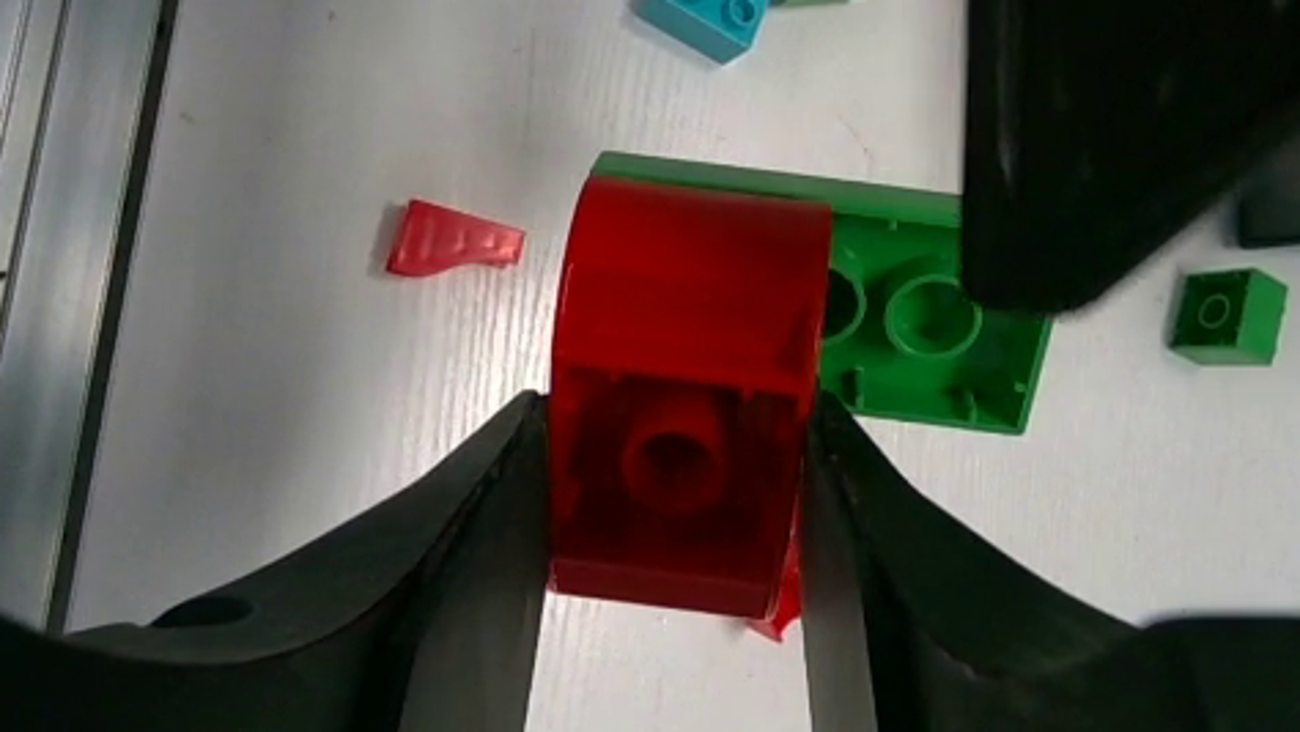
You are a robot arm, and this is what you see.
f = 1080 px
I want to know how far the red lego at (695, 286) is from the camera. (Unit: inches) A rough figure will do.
Maybe 5 in.
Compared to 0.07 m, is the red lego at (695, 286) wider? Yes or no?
No.
